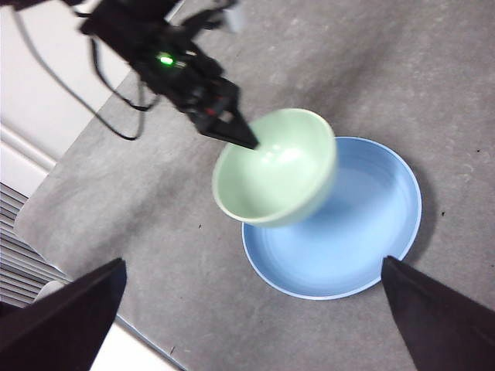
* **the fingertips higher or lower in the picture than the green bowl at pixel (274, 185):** lower
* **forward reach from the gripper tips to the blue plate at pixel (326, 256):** 21.5 cm
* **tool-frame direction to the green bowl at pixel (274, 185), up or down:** down
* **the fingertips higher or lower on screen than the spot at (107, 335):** higher
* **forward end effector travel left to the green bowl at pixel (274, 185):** 27.4 cm
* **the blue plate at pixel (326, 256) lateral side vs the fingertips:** right
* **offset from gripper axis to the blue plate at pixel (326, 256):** right: 7.7 cm, down: 13.5 cm
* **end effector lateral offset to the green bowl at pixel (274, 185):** right: 2.4 cm
